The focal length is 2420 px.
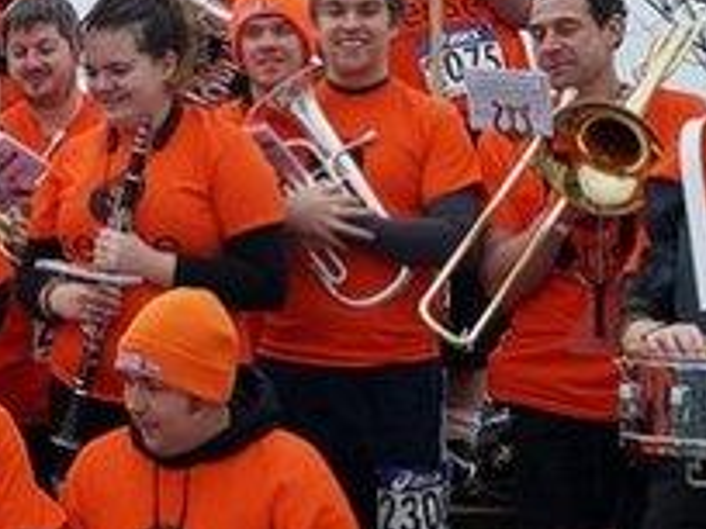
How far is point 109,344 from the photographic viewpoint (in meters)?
6.32

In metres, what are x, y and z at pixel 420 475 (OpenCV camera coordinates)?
(0.18, 0.56, 6.48)

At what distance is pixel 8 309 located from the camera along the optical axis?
22.2ft

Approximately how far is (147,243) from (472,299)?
1.06 metres

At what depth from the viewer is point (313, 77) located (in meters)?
6.85

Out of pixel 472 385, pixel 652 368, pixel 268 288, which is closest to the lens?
pixel 652 368

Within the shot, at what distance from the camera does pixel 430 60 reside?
26.8ft

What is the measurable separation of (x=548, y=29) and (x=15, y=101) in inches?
80.0

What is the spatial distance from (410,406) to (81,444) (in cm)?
89

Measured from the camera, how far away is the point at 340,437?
6521 mm

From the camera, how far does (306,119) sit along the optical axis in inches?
264

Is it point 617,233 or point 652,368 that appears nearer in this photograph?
point 652,368

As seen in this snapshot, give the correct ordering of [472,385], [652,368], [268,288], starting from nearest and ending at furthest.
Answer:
[652,368] → [268,288] → [472,385]

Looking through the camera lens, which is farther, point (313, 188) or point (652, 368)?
point (313, 188)

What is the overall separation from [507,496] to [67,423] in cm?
212

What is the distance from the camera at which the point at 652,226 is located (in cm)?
581

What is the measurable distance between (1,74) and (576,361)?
289 cm

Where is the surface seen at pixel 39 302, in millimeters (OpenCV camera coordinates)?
(-826, 100, 6349)

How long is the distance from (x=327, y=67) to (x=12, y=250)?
1046mm

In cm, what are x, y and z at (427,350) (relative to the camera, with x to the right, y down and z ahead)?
(20, 24, 661)

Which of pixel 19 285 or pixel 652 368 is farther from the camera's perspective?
pixel 19 285

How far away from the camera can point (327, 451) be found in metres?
6.52

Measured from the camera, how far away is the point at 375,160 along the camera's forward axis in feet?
21.8
